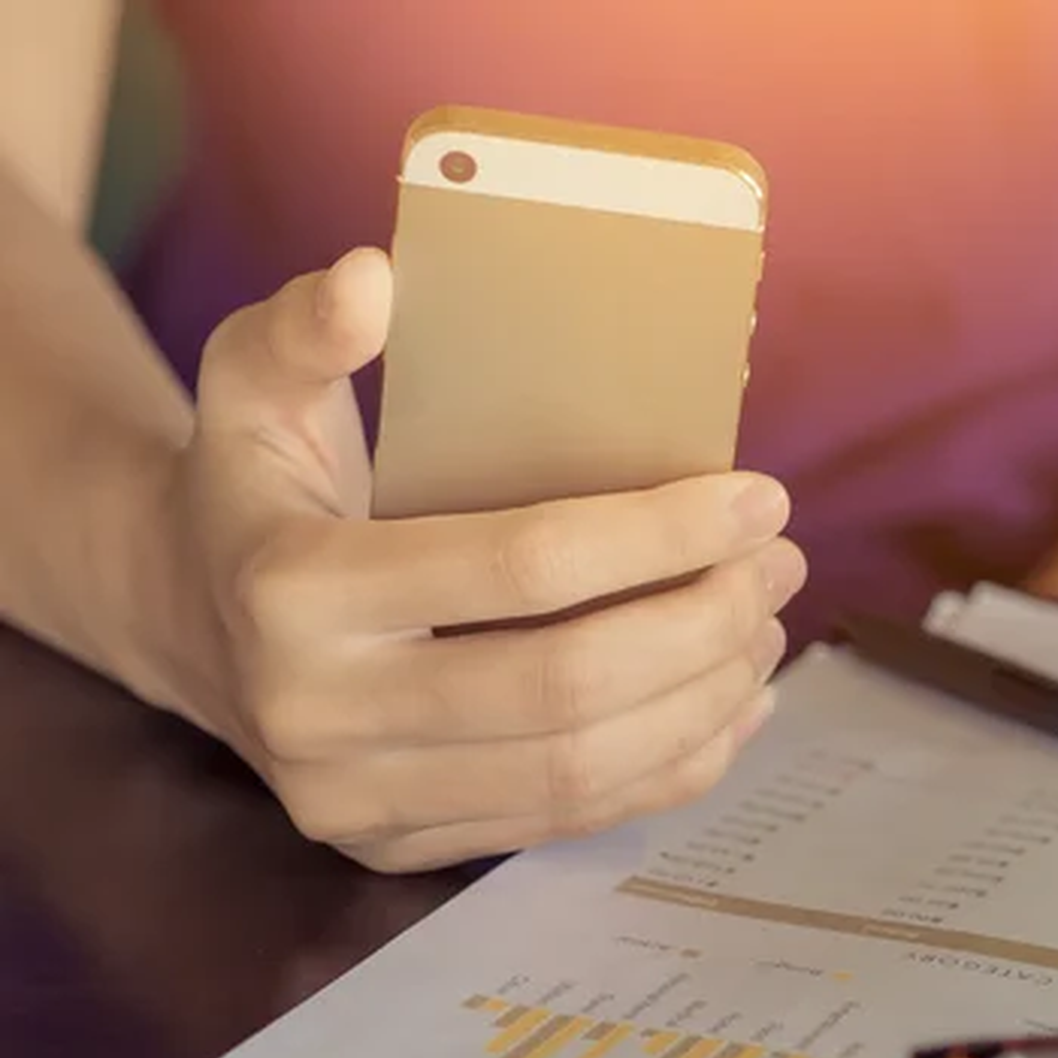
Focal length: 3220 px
Width-wise, the gold smartphone at 563,312 comes in at 6.5 cm.
